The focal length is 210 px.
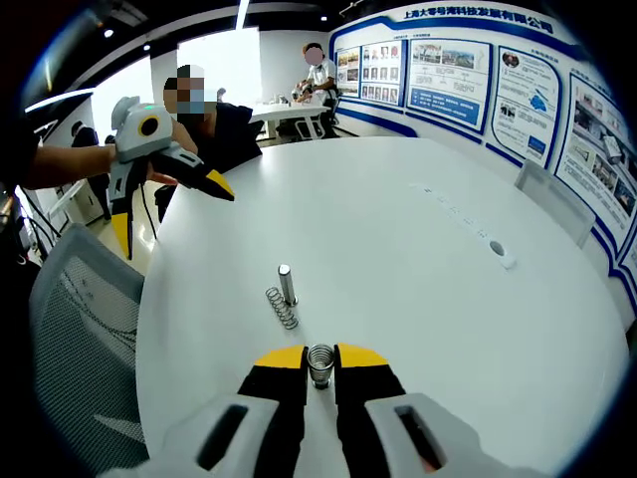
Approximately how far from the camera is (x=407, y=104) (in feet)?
7.005

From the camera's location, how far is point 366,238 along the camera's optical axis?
31.5cm

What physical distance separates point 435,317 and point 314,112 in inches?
85.53

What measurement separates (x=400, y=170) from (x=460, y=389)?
0.525m

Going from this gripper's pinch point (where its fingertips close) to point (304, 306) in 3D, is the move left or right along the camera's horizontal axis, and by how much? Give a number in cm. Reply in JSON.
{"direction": "left", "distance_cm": 2.4}

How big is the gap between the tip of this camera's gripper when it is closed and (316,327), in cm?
8.9

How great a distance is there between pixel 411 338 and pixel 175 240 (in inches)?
15.56

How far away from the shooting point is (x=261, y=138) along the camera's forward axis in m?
3.437

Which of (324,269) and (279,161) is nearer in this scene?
(324,269)

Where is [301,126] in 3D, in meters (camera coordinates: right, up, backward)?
(-0.236, 1.342, -2.078)

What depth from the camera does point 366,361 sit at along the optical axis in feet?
0.274

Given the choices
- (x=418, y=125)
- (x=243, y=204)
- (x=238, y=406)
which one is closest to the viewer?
(x=238, y=406)

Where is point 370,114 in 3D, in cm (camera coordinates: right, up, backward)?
(80.2, 219.0, -290.8)

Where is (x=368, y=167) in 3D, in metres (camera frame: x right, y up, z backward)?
(0.125, 0.211, -0.526)

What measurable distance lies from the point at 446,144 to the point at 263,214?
7.907 feet

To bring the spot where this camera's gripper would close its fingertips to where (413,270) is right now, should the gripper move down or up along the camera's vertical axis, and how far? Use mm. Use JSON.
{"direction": "up", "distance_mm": 30}

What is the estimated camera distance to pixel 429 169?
1.813 ft

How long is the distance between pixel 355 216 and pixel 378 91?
3.265 m

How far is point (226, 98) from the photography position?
3.019 metres

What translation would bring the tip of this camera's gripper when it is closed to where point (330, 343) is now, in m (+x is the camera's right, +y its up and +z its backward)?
(0.005, -0.035, -0.071)

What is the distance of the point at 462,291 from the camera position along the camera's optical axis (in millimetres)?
236

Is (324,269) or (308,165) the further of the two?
(308,165)

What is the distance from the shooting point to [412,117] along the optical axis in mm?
2162

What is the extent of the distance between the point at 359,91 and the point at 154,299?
12.934ft

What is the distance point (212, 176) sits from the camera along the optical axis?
0.223 meters

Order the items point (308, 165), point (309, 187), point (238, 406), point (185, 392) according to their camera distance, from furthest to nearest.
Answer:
1. point (308, 165)
2. point (309, 187)
3. point (185, 392)
4. point (238, 406)

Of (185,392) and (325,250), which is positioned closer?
(185,392)
